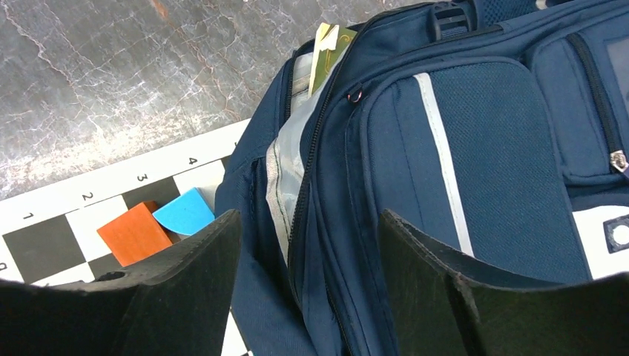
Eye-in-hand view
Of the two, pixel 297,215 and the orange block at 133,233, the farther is the orange block at 133,233.
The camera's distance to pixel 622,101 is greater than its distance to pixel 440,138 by 4.1 cm.
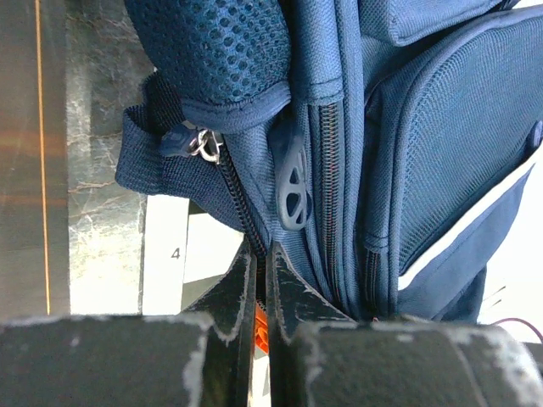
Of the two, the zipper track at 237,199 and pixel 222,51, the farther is the zipper track at 237,199.
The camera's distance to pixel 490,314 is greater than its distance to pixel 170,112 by 59.8 cm.
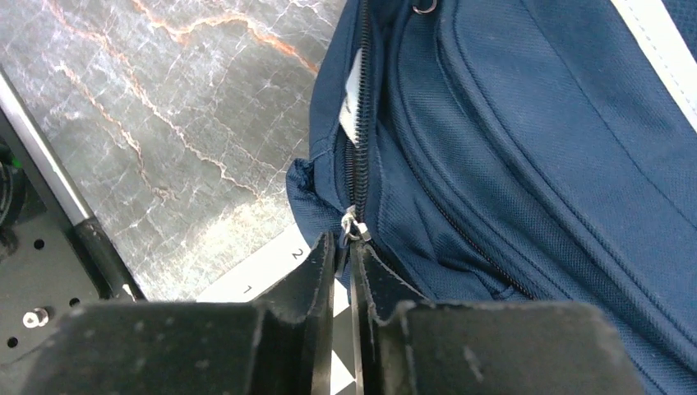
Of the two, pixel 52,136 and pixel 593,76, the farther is pixel 52,136.
